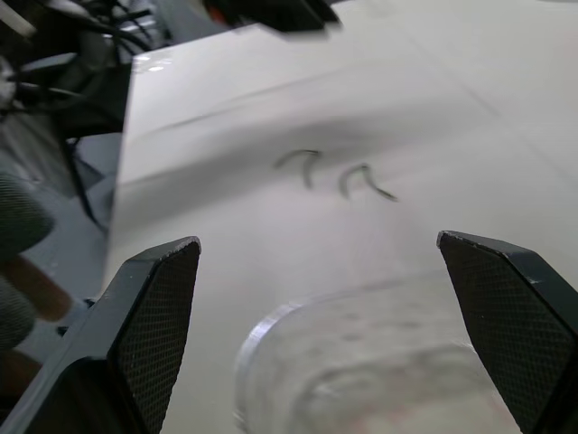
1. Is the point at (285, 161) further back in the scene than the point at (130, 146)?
no
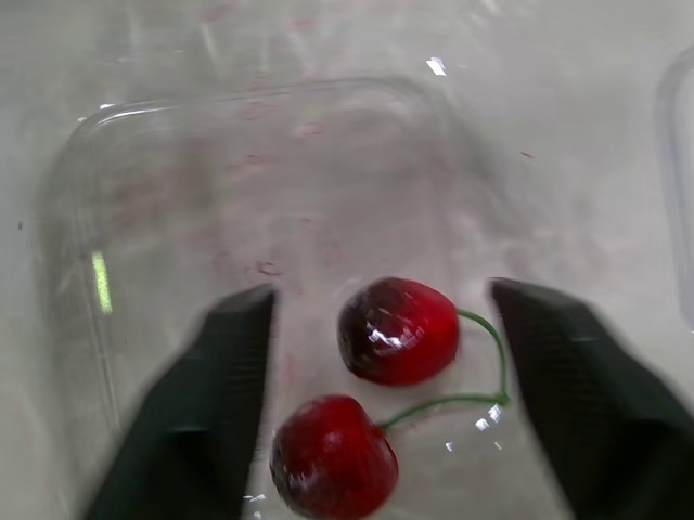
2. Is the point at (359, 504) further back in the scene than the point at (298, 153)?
no
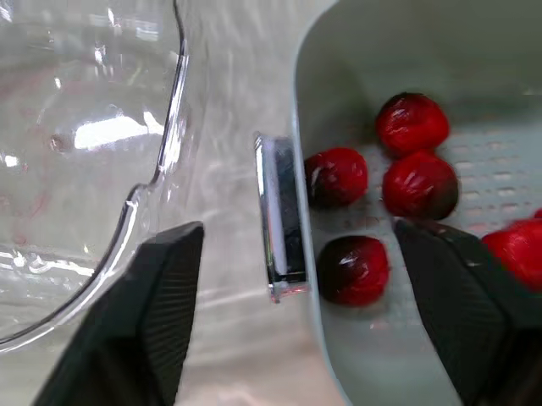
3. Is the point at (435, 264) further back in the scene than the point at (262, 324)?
no
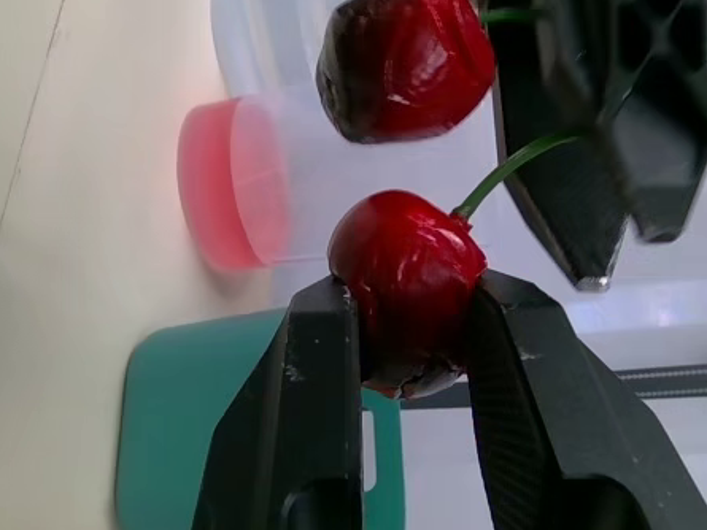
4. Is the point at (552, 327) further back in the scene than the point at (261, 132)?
no
